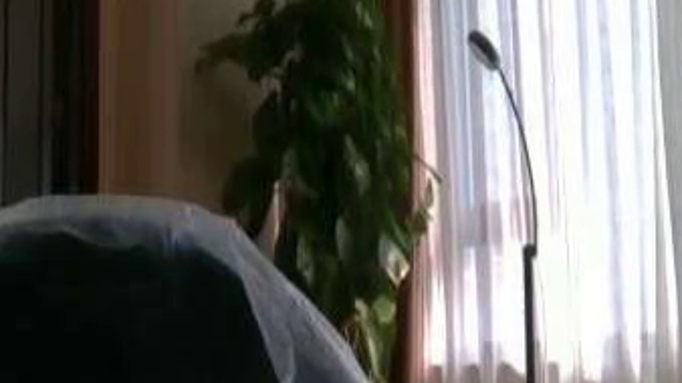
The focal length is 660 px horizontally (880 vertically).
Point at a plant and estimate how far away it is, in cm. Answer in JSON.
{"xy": [333, 154], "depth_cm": 218.8}
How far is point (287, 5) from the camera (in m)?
2.279
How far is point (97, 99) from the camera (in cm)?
251.7
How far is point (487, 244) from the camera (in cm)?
267.5
